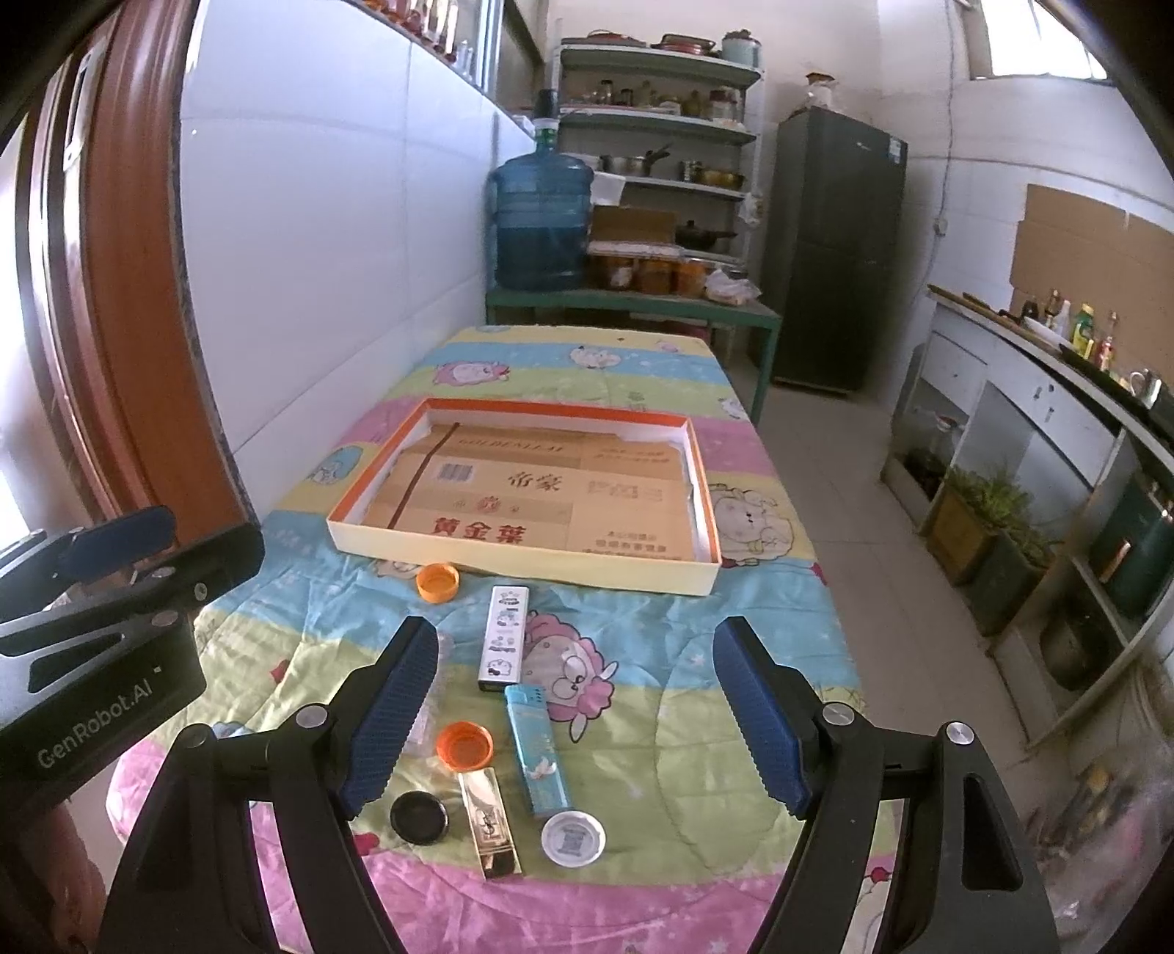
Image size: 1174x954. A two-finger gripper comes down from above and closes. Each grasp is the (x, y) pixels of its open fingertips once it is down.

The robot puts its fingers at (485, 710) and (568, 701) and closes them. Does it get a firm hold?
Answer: Yes

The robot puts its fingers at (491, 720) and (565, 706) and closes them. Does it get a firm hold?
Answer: Yes

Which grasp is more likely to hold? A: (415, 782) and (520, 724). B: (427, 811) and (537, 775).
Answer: B

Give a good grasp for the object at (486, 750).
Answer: [[446, 809], [521, 785]]

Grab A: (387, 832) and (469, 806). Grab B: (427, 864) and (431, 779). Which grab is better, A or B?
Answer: B

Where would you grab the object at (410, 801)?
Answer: [[418, 867], [426, 774]]

